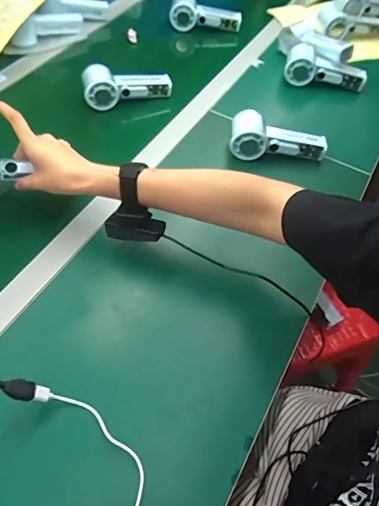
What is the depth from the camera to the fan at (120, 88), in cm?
71.5
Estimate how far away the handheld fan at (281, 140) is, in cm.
63.1
